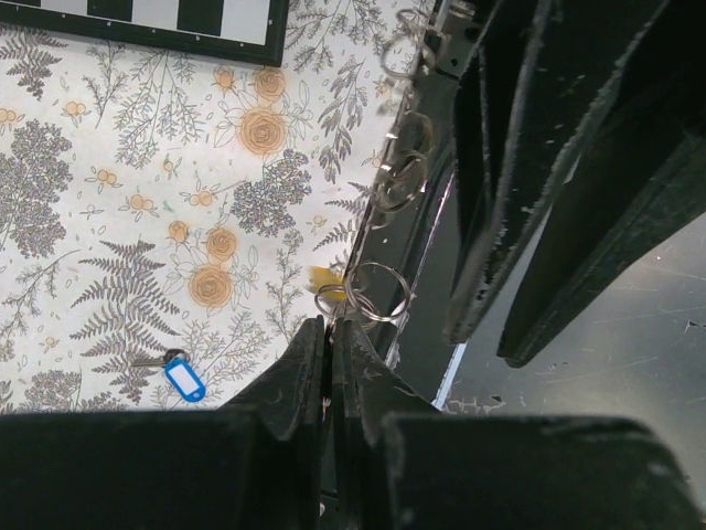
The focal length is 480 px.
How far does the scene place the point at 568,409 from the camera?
1.559ft

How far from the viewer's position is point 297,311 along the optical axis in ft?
1.456

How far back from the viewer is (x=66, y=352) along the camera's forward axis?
43.6 cm

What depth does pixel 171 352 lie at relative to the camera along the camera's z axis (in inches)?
17.38

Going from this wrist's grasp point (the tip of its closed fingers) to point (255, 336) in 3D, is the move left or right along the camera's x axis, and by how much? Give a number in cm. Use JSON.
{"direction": "left", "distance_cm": 8.7}

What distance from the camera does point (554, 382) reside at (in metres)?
0.470

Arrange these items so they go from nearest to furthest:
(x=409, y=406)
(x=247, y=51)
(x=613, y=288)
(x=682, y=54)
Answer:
(x=409, y=406), (x=682, y=54), (x=247, y=51), (x=613, y=288)

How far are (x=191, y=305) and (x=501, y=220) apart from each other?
382 millimetres

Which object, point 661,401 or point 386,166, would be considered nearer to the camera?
point 386,166

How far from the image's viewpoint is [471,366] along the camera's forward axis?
0.460 metres

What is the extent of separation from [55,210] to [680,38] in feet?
1.505

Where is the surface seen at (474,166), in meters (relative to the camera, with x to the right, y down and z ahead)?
(0.034, -0.028, 0.135)

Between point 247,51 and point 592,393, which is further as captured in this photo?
point 592,393

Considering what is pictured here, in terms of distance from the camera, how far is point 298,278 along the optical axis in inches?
17.28

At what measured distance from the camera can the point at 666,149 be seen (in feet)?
0.310

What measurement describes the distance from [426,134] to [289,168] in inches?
4.95

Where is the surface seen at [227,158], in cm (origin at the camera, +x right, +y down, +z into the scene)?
(-11.1, -9.4, 41.8)

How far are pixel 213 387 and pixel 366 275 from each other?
0.182m

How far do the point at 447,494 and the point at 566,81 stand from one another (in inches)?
3.14

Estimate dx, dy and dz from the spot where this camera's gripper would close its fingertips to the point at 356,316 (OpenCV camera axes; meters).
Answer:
(0.009, 0.028, 0.298)

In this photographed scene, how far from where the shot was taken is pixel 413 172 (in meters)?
0.430

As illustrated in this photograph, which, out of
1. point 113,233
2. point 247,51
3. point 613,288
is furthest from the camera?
point 613,288

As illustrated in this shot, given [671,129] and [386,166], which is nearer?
[671,129]

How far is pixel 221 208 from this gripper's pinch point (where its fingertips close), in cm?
30.6

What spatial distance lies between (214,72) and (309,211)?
0.144 meters

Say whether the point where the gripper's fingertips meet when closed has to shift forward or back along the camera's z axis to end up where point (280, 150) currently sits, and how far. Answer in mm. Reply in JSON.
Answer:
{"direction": "forward", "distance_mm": 271}

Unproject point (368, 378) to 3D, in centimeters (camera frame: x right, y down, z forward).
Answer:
(0.3, 2.2, 9.3)
